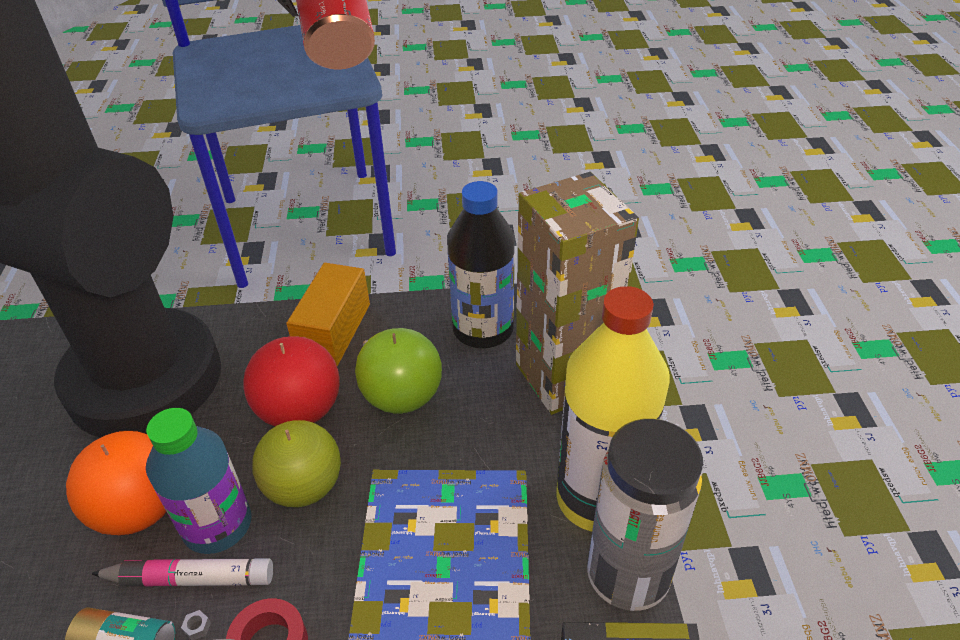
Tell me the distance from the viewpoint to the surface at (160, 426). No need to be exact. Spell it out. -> five hundred twenty-five millimetres
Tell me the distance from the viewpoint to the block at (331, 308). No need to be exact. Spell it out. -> seven hundred eleven millimetres
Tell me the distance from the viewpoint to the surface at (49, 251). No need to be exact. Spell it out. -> five hundred thirty millimetres
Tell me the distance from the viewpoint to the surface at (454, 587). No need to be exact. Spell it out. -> five hundred fifty millimetres
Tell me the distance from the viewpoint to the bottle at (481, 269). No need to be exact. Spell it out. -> six hundred seventy-two millimetres
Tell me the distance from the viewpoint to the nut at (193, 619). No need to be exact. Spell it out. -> five hundred fifty millimetres
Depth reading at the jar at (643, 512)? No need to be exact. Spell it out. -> four hundred sixty-one millimetres
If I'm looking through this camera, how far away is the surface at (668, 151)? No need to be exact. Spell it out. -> two thousand three hundred forty-four millimetres
